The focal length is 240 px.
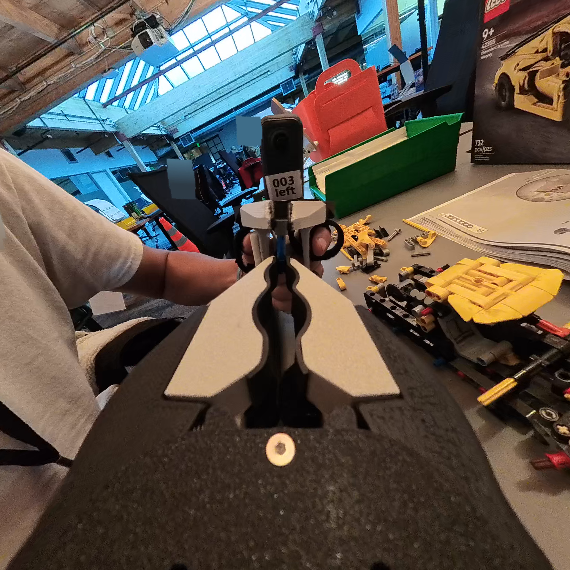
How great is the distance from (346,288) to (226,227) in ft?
2.647

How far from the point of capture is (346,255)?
0.397m

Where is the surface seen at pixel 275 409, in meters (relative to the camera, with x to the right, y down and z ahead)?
(-0.008, 0.111, 0.213)

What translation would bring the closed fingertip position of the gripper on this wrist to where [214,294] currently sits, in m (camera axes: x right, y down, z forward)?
(-0.109, 0.029, 0.223)

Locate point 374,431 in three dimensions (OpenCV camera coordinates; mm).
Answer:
(21, 34, 56)

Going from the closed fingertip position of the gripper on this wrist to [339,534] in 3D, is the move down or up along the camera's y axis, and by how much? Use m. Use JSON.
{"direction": "down", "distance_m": 0.056}

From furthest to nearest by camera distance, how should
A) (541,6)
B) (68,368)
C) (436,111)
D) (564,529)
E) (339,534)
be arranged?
(436,111) → (541,6) → (68,368) → (564,529) → (339,534)

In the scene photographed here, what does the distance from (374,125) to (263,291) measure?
112.1 cm

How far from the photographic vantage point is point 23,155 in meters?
4.781

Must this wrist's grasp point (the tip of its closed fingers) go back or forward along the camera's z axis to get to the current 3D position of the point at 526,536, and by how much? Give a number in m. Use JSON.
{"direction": "back", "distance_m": 0.110}

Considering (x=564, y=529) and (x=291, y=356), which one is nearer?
(x=564, y=529)

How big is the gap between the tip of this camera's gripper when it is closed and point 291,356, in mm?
153

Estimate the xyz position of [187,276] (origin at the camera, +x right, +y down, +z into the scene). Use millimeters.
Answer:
(-157, -14, 385)

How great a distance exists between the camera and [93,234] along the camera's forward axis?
31.3cm

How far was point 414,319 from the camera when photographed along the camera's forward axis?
21.5cm

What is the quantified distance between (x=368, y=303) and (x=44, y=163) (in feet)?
24.369

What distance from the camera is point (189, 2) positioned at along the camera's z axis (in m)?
3.584

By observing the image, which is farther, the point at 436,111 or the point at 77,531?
the point at 436,111

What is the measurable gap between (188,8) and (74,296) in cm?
542.3

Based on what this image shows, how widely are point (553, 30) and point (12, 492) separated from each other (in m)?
0.779

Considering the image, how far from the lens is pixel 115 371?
49.2 cm

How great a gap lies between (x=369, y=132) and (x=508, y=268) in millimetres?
1003

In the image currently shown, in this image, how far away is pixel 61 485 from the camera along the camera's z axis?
0.737ft

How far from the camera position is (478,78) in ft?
1.380

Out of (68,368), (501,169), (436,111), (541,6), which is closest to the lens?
(68,368)

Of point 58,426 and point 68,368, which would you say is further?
point 68,368

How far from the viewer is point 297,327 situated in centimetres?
27.6
